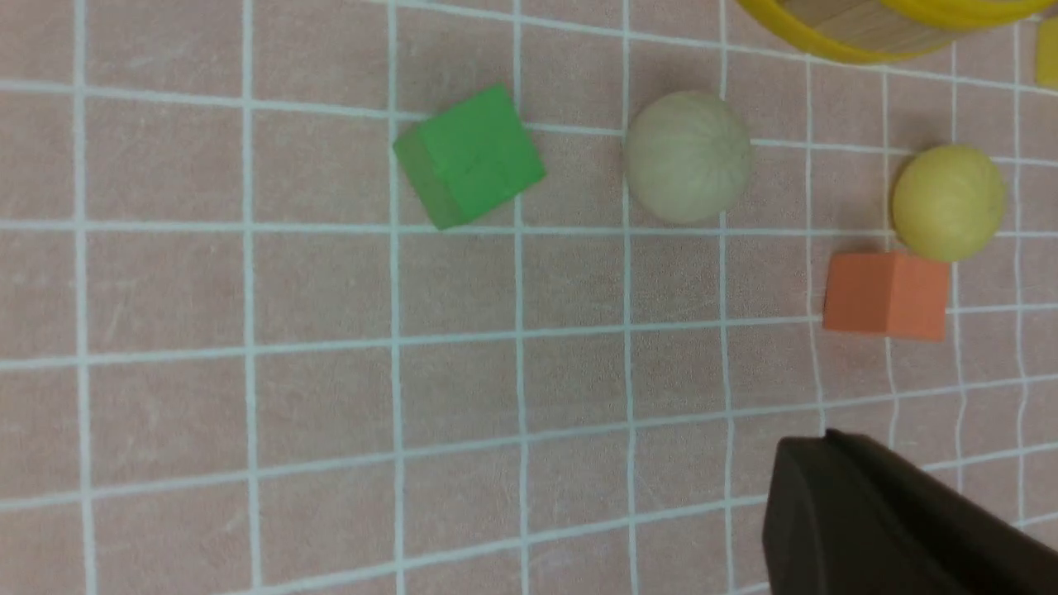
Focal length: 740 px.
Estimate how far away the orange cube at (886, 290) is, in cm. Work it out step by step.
Physical span ≈ 3.5 cm
Edges: (882, 334), (891, 252)
Span in pixels = √((891 − 882)² + (334 − 252)²) = 82 px
Distance from the camera = focal length × physical span ÷ span in pixels = 740 × 3.5 ÷ 82 = 31.6 cm
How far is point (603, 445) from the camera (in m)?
0.304
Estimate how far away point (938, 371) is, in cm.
37.8
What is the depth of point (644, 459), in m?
0.311
